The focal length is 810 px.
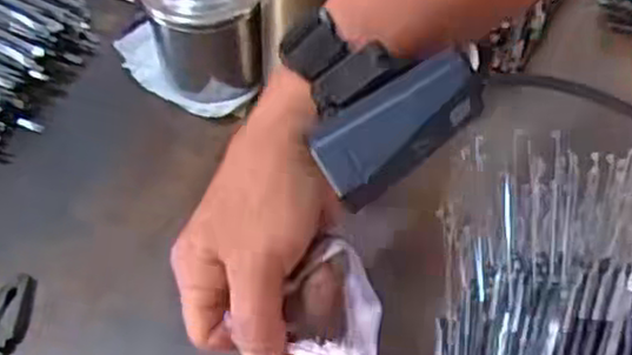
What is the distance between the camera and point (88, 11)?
0.61m

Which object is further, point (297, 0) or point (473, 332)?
point (297, 0)

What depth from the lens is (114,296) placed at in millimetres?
503

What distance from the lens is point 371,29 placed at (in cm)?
35.3

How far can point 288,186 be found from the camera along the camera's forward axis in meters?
0.34

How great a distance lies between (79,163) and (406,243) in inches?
9.07

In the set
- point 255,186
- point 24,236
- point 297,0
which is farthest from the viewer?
point 24,236

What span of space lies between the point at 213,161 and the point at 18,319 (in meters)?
0.16

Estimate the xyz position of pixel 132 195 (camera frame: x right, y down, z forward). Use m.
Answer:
(-0.124, 0.012, 0.549)

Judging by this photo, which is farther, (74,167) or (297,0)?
(74,167)

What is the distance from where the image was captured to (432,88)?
30.3 cm

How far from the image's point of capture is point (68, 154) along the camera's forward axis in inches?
22.03

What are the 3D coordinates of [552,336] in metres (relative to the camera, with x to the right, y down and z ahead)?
(0.093, 0.063, 0.318)

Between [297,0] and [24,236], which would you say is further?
[24,236]

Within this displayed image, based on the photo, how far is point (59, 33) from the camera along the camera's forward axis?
1.892 feet

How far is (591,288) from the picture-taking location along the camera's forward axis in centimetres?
31.9

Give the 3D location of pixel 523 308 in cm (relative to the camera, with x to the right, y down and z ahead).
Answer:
(8.6, 5.4, 33.5)

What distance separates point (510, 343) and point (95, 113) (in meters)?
0.35

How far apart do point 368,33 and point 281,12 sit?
11.4 centimetres

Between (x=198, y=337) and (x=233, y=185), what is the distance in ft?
0.24

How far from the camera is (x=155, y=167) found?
56.1cm

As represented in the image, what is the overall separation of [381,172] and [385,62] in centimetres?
4.2

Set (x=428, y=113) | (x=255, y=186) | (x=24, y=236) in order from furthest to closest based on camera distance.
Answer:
(x=24, y=236) > (x=255, y=186) > (x=428, y=113)
